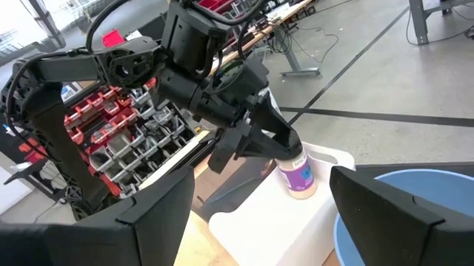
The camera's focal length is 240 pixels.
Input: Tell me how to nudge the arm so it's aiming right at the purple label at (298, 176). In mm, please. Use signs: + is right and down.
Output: (81, 133)
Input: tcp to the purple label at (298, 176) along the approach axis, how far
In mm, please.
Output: 227
